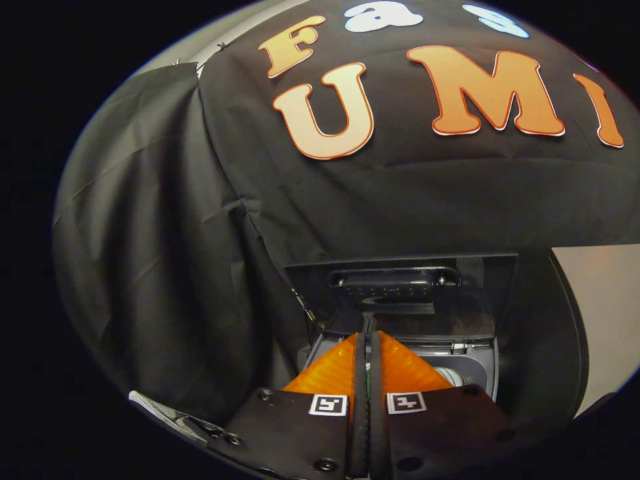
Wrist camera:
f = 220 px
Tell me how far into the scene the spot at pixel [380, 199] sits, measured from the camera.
It's about 59.7 centimetres away.
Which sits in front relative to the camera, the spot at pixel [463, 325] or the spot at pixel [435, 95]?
The spot at pixel [463, 325] sits closer.
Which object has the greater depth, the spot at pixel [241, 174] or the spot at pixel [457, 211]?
The spot at pixel [241, 174], it's more distant.
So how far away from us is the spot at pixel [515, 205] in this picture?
Depth: 38.7 centimetres.
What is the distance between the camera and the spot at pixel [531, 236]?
Close to 39.2 centimetres.
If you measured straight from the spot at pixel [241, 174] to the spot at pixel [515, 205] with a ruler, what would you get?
86.5 centimetres
